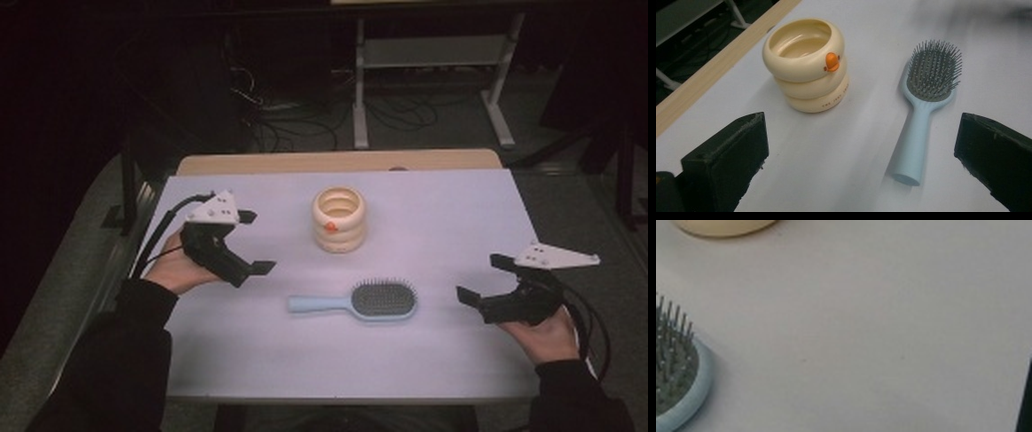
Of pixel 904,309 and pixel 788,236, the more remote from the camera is pixel 788,236.
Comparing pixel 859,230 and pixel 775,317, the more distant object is pixel 859,230.
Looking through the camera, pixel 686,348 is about 0.198 m away.
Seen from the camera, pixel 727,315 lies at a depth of 0.249 m.
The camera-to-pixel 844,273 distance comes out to 0.280 m.
